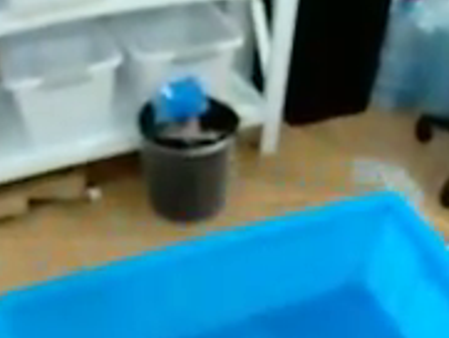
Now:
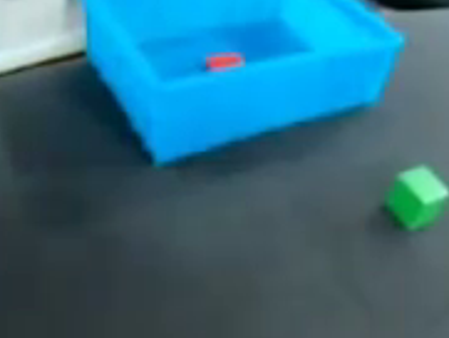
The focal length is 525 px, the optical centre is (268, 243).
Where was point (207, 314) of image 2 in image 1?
out of view
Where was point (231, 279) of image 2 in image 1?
out of view
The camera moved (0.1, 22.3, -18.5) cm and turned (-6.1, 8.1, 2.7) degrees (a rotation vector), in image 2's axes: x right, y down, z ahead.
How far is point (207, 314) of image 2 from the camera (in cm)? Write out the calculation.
Match in image 1: out of view, so can't triangulate
Estimated depth ≈ 30.1 cm
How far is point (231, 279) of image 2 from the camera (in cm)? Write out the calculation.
Match in image 1: out of view, so can't triangulate
Estimated depth ≈ 31.9 cm
